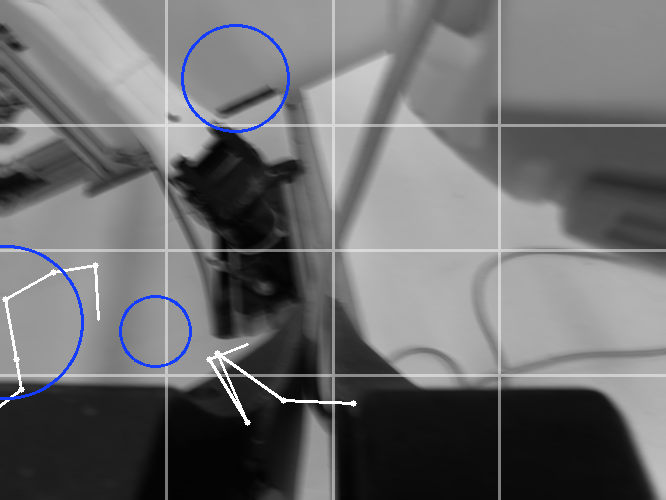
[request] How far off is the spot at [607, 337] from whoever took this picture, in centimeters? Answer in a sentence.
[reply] I'd estimate 33.7 cm.
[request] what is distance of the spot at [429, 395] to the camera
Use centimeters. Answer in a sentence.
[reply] That's 3.3 cm.
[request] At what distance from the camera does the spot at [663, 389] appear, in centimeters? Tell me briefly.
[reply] 30.4 cm from the camera.
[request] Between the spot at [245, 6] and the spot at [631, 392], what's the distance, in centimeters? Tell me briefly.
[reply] Straight line: 64.3 cm.
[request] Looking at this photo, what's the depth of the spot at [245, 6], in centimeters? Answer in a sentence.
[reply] Its depth is about 63.3 cm.
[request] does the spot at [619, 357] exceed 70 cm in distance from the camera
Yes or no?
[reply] No
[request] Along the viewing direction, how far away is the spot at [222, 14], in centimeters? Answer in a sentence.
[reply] The camera is 63.6 cm from the spot at [222, 14].
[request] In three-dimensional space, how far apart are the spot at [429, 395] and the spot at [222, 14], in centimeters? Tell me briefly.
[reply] ~71.2 cm
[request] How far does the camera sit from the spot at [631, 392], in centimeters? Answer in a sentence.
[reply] Its depth is about 31.0 cm.
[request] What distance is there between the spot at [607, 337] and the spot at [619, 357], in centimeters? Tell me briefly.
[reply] Looks like 1.8 cm.
